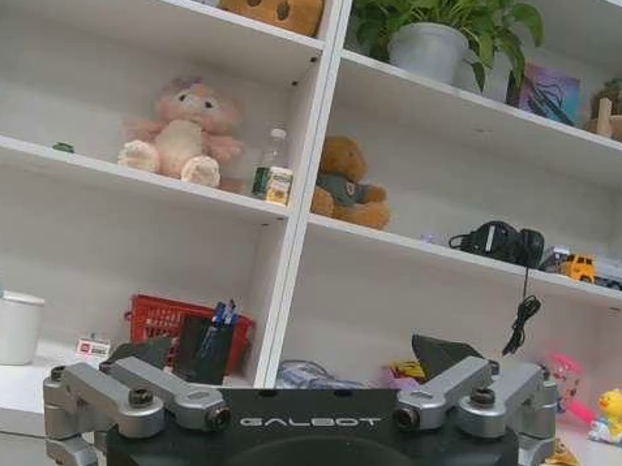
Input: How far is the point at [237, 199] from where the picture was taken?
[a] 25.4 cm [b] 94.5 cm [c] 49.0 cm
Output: b
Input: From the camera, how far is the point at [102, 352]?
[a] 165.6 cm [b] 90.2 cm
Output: b
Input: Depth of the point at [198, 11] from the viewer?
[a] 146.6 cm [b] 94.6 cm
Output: b
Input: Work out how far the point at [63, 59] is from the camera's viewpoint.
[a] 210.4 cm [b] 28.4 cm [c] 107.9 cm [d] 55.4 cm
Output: c
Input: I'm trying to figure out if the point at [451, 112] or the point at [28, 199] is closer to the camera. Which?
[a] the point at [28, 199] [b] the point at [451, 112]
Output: a
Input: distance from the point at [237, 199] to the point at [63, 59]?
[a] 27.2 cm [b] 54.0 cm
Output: b
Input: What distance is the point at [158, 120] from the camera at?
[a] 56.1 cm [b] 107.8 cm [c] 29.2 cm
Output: b
